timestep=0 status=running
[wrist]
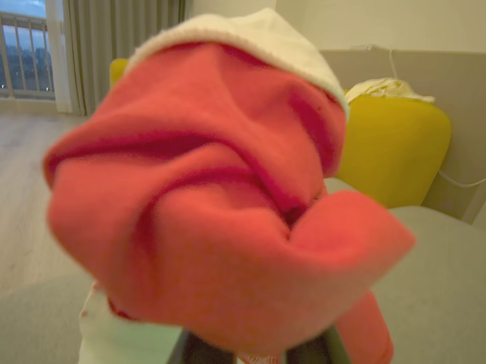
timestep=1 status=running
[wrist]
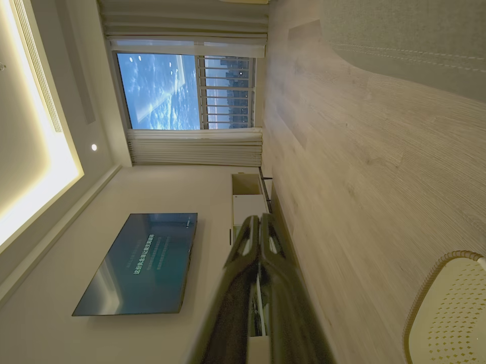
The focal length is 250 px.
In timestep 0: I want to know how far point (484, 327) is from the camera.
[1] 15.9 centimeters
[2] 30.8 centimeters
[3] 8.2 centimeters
[2]
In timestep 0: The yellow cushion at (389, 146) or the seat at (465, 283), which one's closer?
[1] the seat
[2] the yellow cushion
[1]
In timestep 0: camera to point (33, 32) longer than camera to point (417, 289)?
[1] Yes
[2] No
[1]
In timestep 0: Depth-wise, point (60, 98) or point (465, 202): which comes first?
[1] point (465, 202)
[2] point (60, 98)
[1]
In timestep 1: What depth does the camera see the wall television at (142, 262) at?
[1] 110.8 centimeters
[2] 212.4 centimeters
[2]
